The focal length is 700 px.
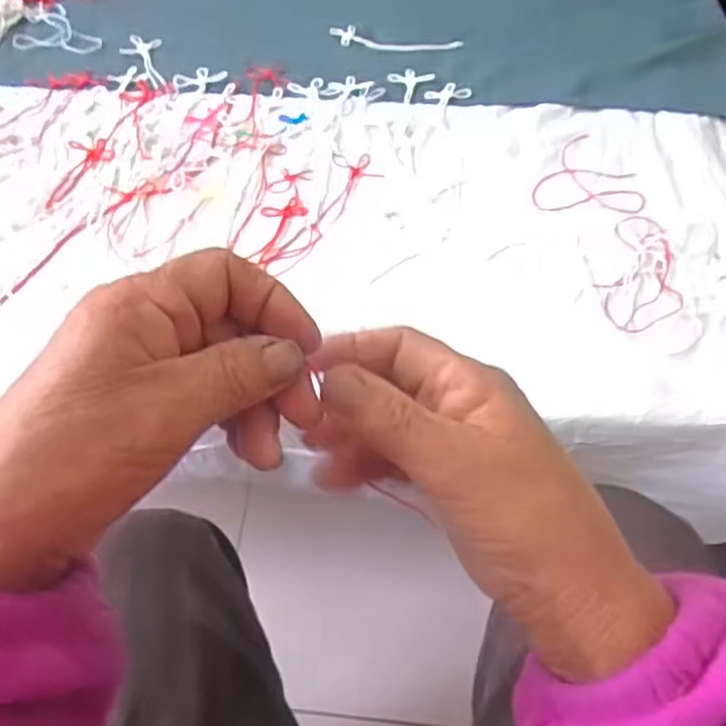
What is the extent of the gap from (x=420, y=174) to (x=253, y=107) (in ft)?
0.71

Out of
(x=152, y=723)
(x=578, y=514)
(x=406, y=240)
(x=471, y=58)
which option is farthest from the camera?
(x=471, y=58)

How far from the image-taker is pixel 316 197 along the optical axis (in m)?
0.71

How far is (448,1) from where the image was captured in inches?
37.39

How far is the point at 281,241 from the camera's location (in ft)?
2.19

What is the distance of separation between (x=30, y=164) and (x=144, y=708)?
1.860ft

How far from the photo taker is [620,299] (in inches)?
24.77

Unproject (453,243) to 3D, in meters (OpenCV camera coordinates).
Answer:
(0.087, -0.115, 0.672)

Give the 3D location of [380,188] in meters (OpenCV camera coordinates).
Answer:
(0.018, -0.179, 0.716)

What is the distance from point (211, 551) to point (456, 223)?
385mm

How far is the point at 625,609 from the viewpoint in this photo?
231 mm

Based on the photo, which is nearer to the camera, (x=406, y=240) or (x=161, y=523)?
(x=161, y=523)

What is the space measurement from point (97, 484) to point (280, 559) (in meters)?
0.77

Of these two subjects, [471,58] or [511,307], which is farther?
[471,58]

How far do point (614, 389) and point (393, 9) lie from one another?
0.64 meters

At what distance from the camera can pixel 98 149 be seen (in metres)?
0.75

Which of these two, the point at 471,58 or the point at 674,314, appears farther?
the point at 471,58

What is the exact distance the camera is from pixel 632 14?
0.92 metres

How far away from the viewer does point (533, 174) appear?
2.410 feet

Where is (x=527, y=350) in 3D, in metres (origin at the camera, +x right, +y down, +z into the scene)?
(0.140, -0.011, 0.596)

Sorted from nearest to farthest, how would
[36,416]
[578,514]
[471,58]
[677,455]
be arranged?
[36,416]
[578,514]
[677,455]
[471,58]

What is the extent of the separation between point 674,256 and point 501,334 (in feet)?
0.65

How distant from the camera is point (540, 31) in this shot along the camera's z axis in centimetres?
90.4
